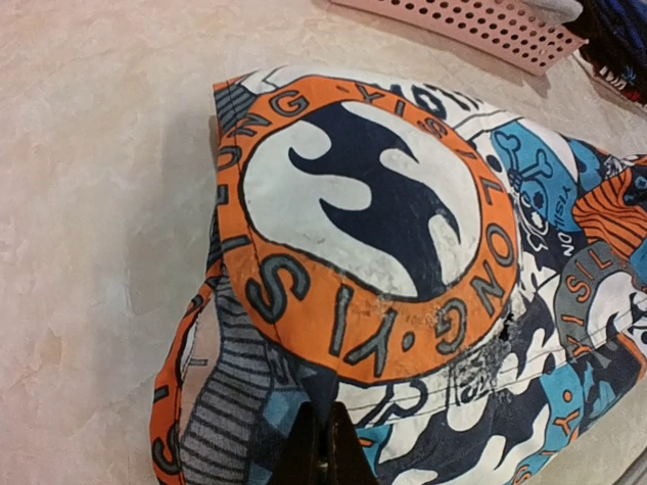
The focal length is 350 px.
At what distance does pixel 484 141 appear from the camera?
7.89 inches

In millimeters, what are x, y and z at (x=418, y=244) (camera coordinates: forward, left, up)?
(119, -33, -1)

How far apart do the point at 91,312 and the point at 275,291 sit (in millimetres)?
128

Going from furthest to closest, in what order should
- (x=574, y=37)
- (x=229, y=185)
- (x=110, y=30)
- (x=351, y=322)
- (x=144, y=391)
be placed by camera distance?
(x=574, y=37)
(x=110, y=30)
(x=144, y=391)
(x=229, y=185)
(x=351, y=322)

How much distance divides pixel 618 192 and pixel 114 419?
40.9 cm

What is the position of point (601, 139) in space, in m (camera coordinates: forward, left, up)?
(0.345, -0.368, 0.135)

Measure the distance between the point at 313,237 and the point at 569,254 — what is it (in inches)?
7.81

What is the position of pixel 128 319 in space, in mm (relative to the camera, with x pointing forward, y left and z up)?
(164, 105, -42)

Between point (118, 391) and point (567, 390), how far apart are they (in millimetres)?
234

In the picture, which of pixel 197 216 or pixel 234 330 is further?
pixel 197 216

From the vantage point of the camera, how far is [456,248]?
0.124m

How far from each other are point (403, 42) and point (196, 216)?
0.811ft

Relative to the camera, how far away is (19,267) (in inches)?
6.00

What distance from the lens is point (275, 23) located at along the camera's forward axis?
253 millimetres

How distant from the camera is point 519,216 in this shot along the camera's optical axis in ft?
0.686

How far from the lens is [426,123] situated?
0.168 metres

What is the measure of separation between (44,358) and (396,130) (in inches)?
8.74

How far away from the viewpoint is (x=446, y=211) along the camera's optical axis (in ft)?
0.426

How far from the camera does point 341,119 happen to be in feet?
0.476

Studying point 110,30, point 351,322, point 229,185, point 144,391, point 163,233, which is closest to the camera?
point 351,322

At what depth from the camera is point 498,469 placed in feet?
0.377

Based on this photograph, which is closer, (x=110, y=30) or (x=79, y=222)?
(x=79, y=222)

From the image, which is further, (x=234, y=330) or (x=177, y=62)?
(x=177, y=62)
